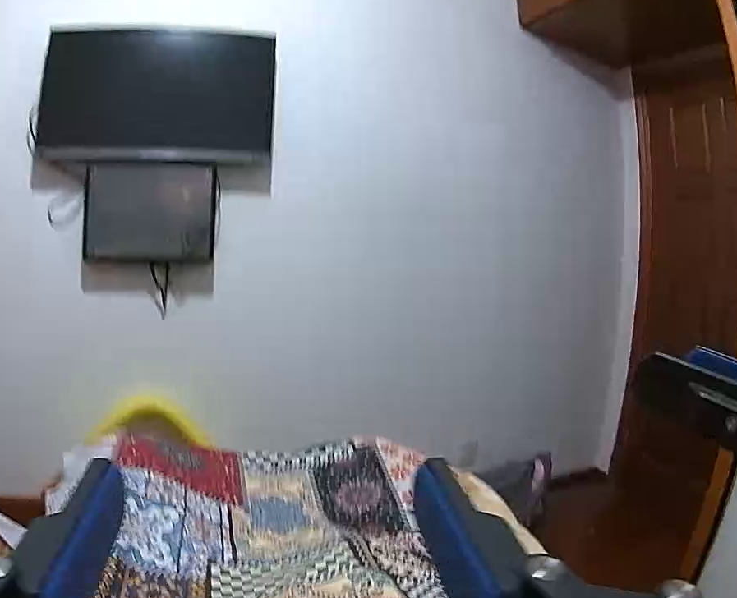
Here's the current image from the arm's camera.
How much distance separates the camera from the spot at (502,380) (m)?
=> Approx. 1.99 metres.
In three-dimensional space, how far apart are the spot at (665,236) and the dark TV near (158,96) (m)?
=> Approx. 2.09 metres.
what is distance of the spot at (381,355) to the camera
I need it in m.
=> Approx. 1.76 metres.
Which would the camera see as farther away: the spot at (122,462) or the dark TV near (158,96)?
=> The dark TV near (158,96).
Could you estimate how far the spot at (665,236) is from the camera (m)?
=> Approx. 1.98 metres.
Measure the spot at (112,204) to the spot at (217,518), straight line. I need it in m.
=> Approx. 1.00 metres.
